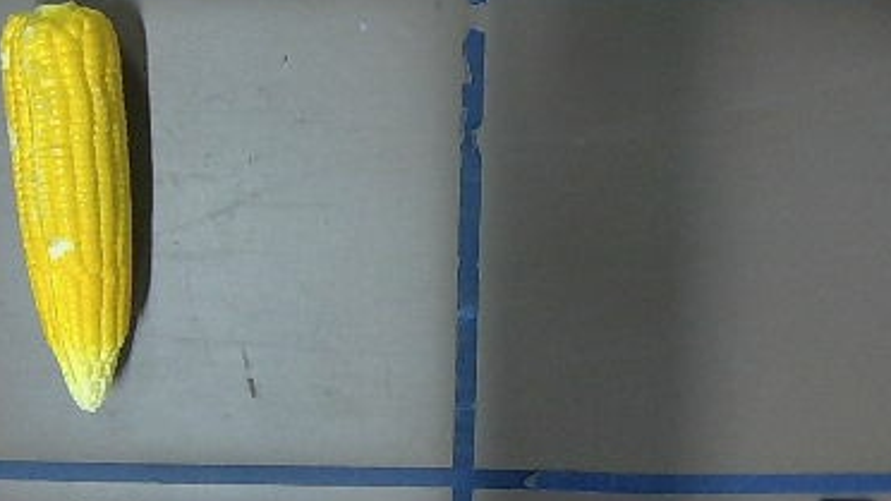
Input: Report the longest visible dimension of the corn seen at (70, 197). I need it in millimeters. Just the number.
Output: 185
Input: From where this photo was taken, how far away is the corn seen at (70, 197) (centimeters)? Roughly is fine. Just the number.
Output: 48
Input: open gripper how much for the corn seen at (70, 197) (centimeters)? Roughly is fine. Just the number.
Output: 5
